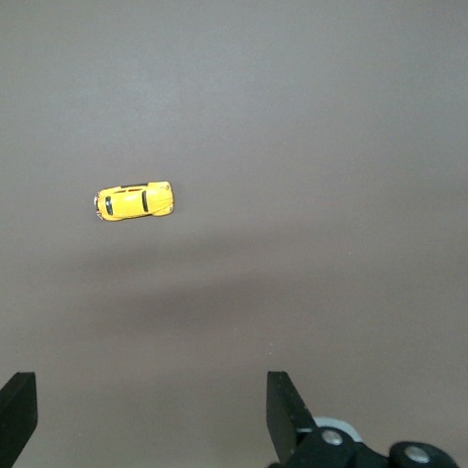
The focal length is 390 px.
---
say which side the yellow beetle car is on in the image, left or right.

Left

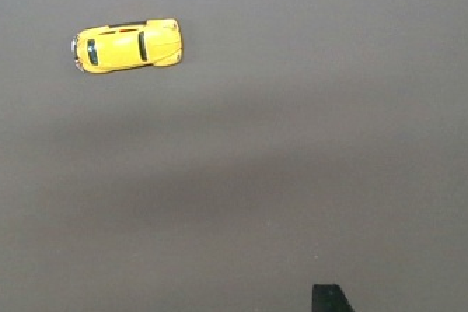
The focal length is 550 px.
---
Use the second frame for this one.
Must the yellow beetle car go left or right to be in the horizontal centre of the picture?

Right

